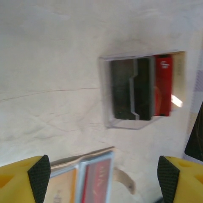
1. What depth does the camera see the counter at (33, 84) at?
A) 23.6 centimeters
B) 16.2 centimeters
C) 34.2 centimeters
B) 16.2 centimeters
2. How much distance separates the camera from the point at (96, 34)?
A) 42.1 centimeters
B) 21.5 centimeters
B) 21.5 centimeters
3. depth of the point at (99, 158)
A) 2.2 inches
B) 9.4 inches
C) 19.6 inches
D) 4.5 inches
B) 9.4 inches
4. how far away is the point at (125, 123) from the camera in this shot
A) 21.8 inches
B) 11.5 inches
B) 11.5 inches
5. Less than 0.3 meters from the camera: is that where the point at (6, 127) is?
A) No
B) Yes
B) Yes
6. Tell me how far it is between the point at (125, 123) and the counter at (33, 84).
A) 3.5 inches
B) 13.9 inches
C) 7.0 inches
C) 7.0 inches
